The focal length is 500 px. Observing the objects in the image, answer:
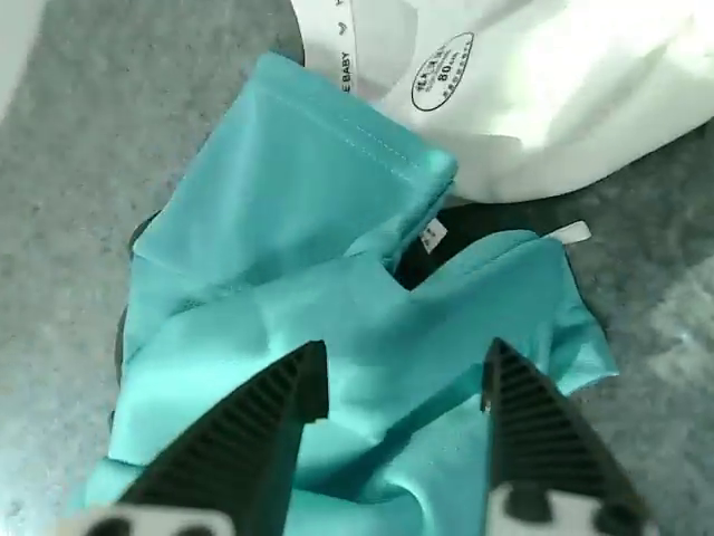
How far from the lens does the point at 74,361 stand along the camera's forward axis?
0.33 m

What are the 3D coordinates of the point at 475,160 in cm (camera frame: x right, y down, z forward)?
(4.4, -4.0, 18.4)

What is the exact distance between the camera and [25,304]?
345mm

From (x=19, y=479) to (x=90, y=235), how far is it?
0.718ft

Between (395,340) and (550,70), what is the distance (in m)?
0.10

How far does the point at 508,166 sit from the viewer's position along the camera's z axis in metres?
0.18

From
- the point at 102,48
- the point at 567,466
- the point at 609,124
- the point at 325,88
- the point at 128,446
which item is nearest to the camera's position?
the point at 567,466

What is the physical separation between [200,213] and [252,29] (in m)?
0.10

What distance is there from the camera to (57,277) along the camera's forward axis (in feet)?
1.07

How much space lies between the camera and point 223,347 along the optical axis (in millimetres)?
191

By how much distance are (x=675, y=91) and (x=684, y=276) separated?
0.06 metres

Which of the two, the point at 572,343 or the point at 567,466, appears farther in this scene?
the point at 572,343

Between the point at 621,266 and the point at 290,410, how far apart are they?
13.4cm

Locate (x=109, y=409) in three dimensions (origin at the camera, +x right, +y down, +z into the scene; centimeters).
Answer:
(-15.5, 8.8, 32.0)

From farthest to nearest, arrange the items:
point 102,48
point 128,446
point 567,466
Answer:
point 102,48 → point 128,446 → point 567,466

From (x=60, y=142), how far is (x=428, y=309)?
26.3 cm

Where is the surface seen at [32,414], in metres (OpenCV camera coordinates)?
(-0.230, 0.104, 0.360)

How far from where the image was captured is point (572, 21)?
160mm

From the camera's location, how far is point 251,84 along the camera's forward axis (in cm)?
20.1

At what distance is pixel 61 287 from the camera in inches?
12.77

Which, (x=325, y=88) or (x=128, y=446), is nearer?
(x=325, y=88)

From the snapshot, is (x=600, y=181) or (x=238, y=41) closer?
(x=600, y=181)

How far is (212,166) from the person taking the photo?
0.678 ft
